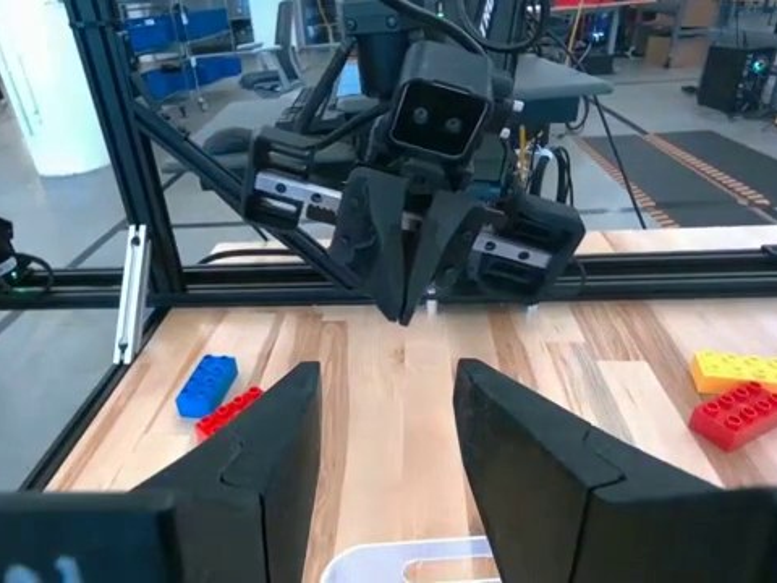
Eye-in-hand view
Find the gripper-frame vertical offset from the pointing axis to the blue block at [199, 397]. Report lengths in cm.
18.5 cm down
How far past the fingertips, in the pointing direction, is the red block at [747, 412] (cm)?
roughly 23.2 cm
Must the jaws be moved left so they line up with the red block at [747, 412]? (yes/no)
no
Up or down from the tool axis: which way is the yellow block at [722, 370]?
down
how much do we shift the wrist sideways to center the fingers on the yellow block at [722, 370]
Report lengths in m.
0.301 m to the right
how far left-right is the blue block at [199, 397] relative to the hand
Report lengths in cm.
13.1 cm to the left
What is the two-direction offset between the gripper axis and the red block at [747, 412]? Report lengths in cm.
29.1 cm to the right; 16.0 cm down
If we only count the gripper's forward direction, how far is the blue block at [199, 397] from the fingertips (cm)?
roughly 29.4 cm
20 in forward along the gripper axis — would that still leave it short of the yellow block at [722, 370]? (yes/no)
no
